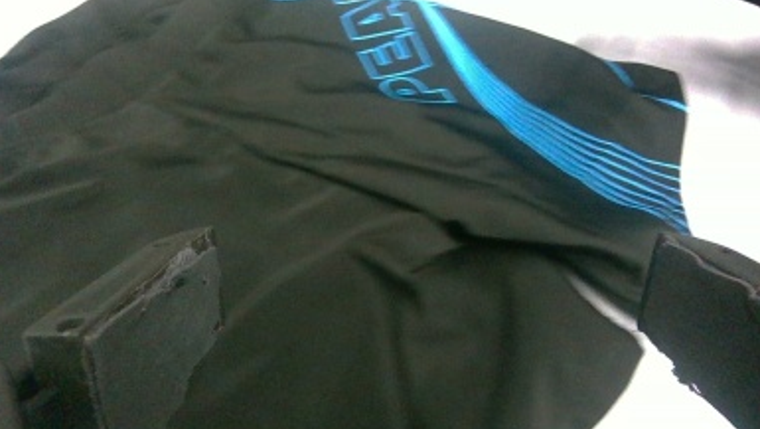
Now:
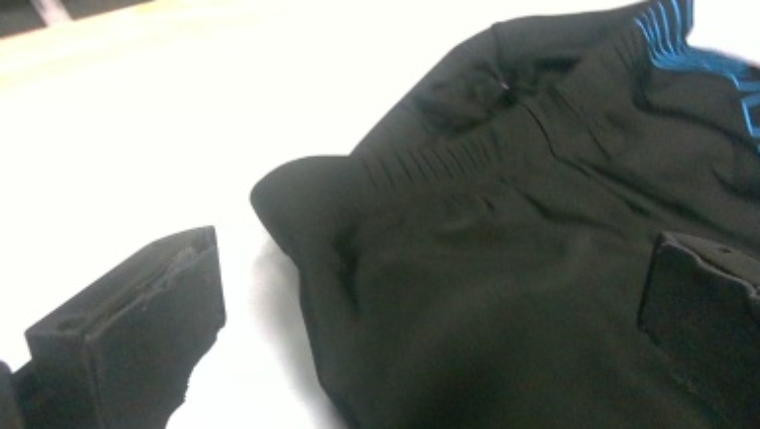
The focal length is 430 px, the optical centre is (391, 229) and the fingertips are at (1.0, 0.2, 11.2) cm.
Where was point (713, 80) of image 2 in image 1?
[314, 1]
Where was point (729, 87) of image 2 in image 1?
[327, 4]
